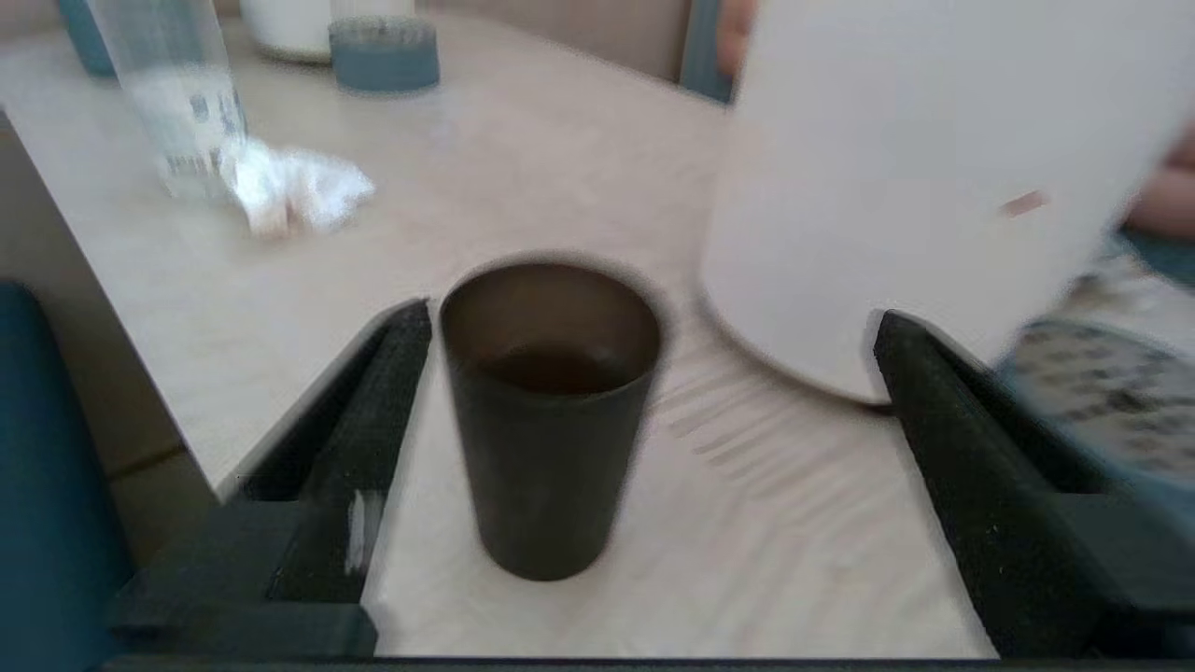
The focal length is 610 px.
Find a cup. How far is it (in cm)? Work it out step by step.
Pixel: (549, 325)
Opposite edges: (540, 261), (592, 562)
Size in pixels = √((592 - 540)² + (562 - 261)²) = 305 px
Real size ≈ 12.6 cm
Depth = focal length · real size / size in pixels = 610 · 12.6 / 305 = 25.2 cm
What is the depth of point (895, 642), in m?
0.245
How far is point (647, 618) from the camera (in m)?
0.246
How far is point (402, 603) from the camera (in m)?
0.242
